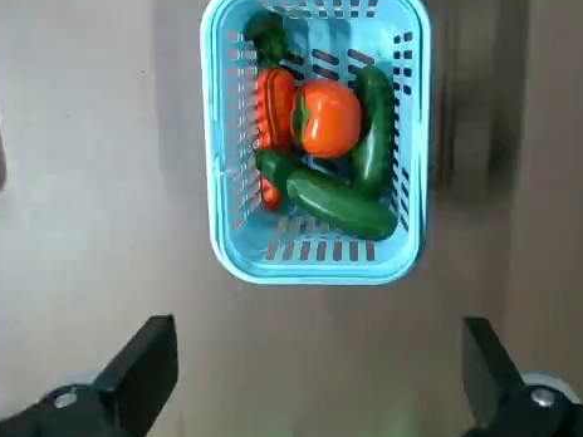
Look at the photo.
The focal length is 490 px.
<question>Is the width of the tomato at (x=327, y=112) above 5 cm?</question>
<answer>yes</answer>
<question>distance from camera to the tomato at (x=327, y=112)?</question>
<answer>49.3 cm</answer>
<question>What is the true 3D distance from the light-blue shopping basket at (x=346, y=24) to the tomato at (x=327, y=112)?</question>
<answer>12.5 cm</answer>
